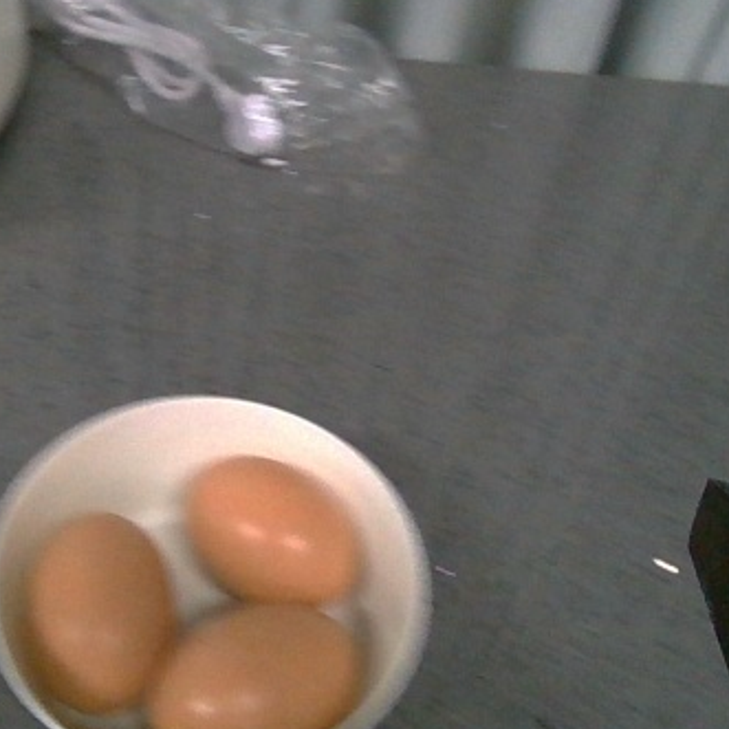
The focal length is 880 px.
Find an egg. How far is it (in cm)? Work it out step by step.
Position in the image: (274, 534)
Edges: (188, 529), (353, 529)
Apparent size = 353 - 188 = 165 px
Physical size ≈ 4.9 cm
Distance from the camera = focal length * physical size / apparent size = 880 * 4.9 / 165 = 26.1 cm
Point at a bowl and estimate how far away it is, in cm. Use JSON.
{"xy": [131, 457], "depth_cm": 27.4}
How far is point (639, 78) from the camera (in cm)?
60.5
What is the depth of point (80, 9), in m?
0.554
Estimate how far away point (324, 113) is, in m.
0.473
